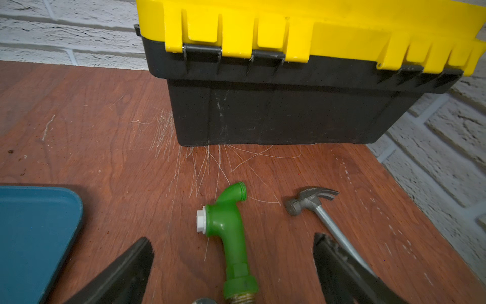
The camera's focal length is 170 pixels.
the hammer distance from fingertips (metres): 0.119
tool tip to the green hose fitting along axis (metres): 0.044
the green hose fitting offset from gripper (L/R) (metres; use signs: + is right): -0.014
